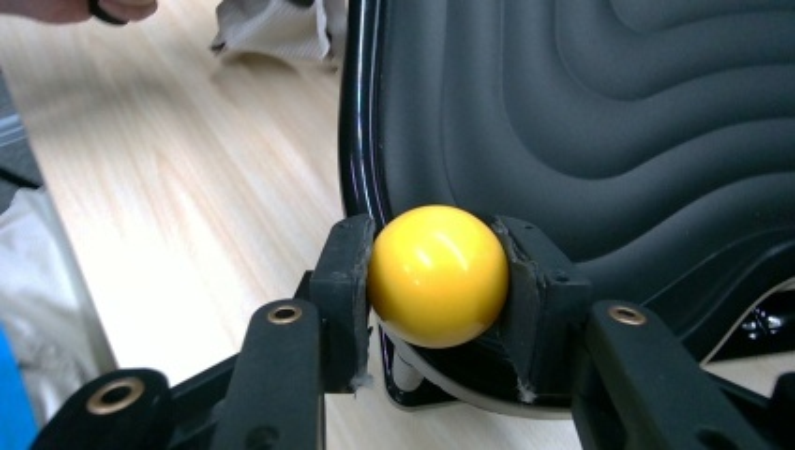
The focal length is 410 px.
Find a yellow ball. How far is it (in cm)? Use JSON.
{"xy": [437, 274], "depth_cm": 8.6}
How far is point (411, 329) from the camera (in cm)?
8.9
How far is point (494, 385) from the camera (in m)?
0.11
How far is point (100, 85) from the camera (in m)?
0.31
